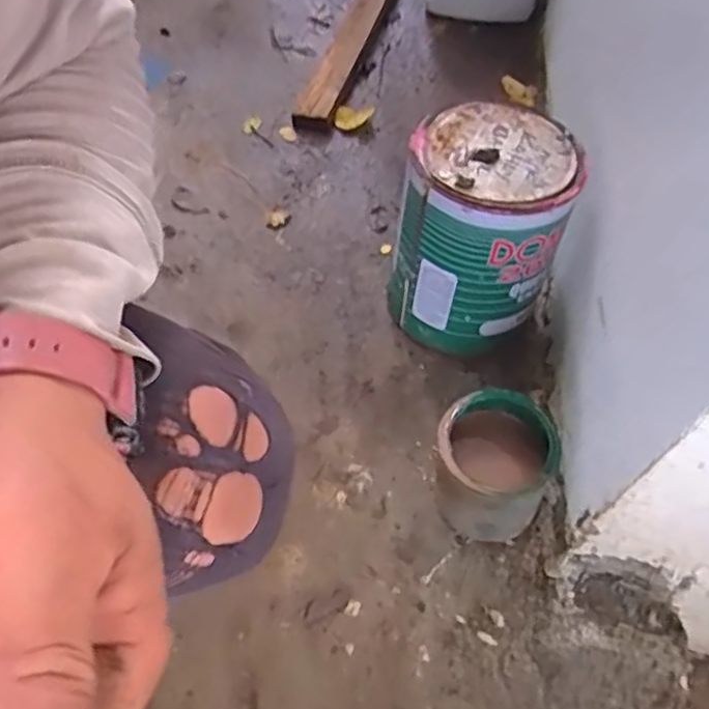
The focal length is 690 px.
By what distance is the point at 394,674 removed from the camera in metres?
0.57

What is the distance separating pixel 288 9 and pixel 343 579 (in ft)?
2.85

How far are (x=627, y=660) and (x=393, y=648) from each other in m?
0.19

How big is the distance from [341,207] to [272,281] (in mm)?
147

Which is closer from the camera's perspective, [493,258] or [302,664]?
[302,664]

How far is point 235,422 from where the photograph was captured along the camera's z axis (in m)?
0.29

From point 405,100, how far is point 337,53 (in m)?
0.12

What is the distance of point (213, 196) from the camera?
0.85 meters

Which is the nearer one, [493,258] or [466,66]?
[493,258]

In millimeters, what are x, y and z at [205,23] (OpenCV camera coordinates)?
(-218, -485, 1017)

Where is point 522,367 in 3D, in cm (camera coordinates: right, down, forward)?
(17.8, 1.4, 73.3)

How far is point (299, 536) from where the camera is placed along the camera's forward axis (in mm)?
629

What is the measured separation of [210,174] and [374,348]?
332 millimetres

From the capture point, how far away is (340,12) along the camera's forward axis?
102.9 cm

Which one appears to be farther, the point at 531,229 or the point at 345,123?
the point at 345,123

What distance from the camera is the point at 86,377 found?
0.21m

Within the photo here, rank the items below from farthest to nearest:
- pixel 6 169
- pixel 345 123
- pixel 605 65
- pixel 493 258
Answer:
pixel 605 65 → pixel 345 123 → pixel 493 258 → pixel 6 169

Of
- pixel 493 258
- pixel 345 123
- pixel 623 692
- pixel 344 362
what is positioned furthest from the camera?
pixel 345 123

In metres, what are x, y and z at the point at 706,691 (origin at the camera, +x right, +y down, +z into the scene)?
(0.399, 0.383, 0.787)

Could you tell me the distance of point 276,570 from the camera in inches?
23.96

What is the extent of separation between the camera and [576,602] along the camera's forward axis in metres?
0.59

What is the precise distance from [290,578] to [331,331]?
277 millimetres

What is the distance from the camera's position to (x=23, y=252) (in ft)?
0.77
